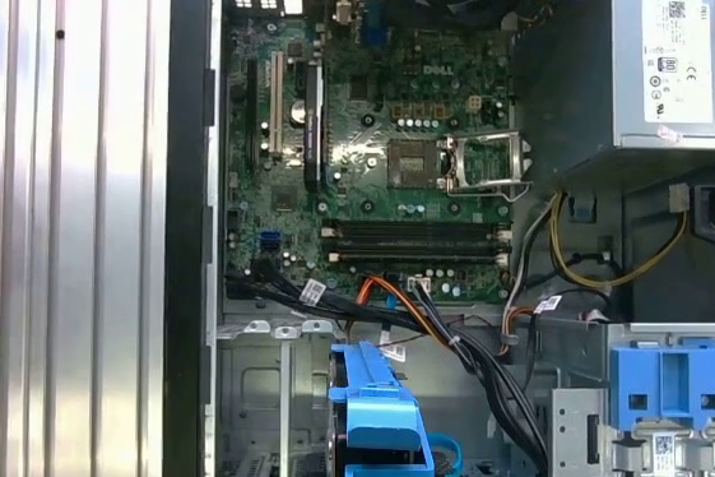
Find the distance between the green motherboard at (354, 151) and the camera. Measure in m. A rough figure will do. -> Around 0.44m.
